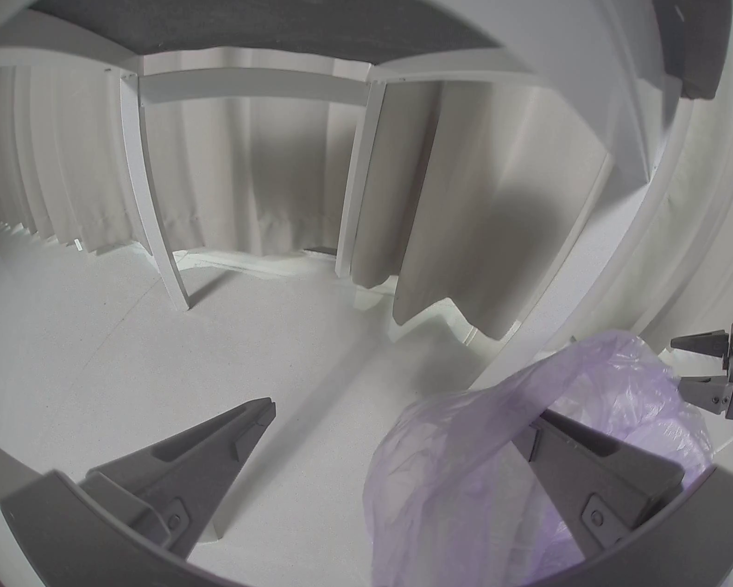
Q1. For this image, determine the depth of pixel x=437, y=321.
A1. About 48.6 centimetres

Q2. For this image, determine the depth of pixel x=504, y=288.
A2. About 37.0 centimetres

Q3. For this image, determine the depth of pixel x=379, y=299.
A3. About 49.3 centimetres

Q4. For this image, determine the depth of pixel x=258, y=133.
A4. About 34.1 centimetres

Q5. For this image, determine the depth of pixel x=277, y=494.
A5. About 21.9 centimetres

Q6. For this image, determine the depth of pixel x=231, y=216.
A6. About 43.4 centimetres

